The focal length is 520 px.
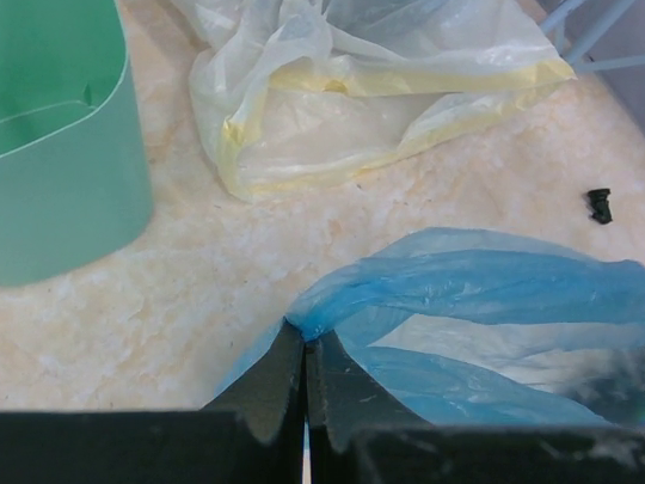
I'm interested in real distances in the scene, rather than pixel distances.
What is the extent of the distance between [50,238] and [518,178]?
1.666 ft

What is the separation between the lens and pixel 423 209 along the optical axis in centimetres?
58.7

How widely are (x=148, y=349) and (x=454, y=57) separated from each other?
41.2 centimetres

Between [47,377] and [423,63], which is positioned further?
[423,63]

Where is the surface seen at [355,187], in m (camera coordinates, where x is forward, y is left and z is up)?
(0.578, -0.036, 0.061)

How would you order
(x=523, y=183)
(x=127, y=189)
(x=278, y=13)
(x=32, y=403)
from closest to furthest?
(x=127, y=189), (x=32, y=403), (x=278, y=13), (x=523, y=183)

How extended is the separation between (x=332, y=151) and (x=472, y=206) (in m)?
0.17

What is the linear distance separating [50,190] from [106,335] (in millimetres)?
211

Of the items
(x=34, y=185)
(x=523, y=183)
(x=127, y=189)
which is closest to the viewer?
(x=34, y=185)

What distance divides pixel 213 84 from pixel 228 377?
0.28 metres

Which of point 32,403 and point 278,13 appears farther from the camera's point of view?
point 278,13

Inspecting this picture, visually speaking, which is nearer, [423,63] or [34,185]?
[34,185]

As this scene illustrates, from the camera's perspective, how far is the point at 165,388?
478 millimetres

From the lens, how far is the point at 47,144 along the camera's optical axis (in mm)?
264

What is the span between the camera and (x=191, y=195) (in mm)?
538

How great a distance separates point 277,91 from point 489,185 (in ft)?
0.88

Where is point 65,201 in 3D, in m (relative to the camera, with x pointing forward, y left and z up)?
(0.334, 0.169, 0.027)

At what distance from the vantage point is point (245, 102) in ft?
1.47

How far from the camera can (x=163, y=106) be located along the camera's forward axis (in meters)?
0.56

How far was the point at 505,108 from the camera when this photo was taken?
0.54 metres

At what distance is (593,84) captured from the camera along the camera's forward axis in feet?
2.27

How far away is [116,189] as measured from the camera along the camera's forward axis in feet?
1.22

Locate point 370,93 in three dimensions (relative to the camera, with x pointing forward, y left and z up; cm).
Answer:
(59.3, -5.4, 16.8)
